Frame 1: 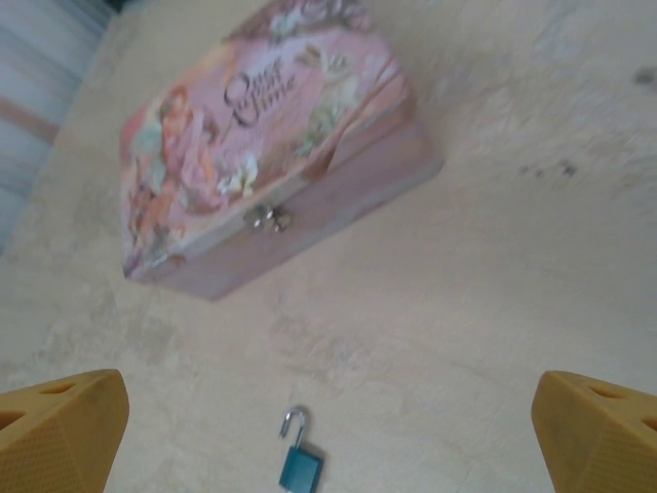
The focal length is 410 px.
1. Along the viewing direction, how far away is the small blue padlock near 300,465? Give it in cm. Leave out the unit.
26.6
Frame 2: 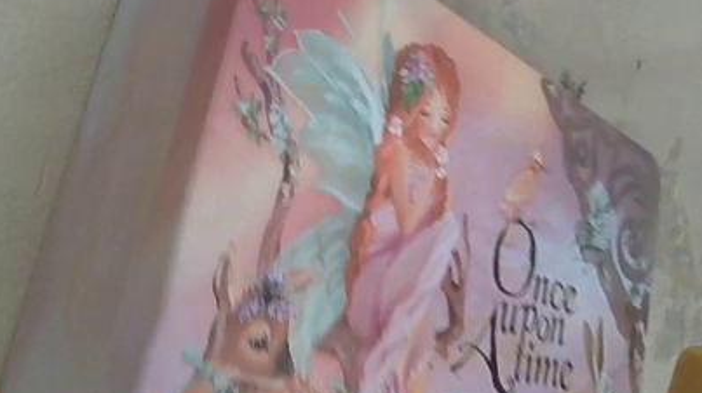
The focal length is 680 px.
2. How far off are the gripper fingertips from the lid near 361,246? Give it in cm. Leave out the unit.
9.6
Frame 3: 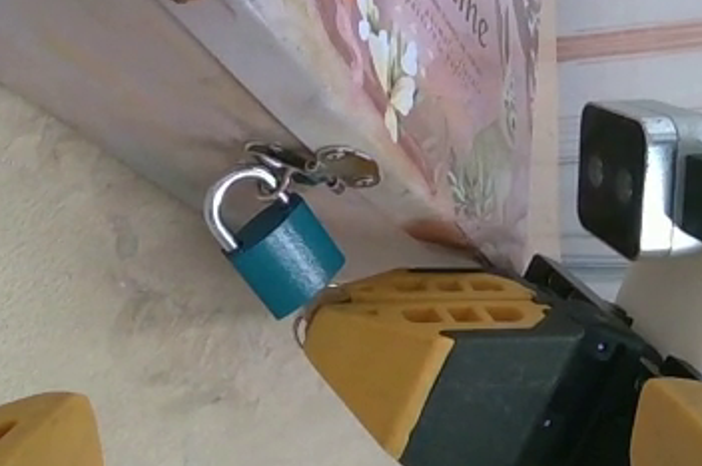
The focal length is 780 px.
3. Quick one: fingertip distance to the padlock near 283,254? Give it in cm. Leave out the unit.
10.3
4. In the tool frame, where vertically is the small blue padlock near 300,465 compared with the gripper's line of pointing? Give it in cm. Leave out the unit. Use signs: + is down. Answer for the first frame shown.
17.9
